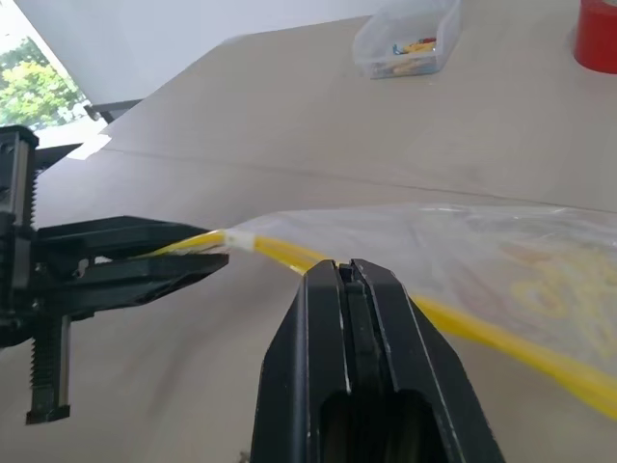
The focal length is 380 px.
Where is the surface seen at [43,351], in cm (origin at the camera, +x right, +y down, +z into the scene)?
(-11.0, 5.1, 15.9)

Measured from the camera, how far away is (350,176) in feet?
1.071

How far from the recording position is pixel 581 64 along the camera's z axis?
344 millimetres

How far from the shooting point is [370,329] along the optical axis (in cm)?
6.7

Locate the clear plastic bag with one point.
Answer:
[500,254]

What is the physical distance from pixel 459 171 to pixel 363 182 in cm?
7.4

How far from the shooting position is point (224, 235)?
0.163 m

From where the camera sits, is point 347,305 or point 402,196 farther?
point 402,196

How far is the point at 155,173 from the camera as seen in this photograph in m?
0.462

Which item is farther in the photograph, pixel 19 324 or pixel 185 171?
pixel 185 171

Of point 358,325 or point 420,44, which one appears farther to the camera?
point 420,44

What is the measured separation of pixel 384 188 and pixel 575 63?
23.3 centimetres

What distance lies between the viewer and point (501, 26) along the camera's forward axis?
0.439 meters

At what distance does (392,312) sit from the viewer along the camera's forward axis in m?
0.069

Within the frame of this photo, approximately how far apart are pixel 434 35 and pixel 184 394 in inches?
18.82

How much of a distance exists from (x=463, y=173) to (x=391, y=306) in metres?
0.247

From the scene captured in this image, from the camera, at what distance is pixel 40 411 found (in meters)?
0.154

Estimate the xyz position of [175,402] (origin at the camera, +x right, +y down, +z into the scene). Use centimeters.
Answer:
(-7.3, 9.7, 21.5)
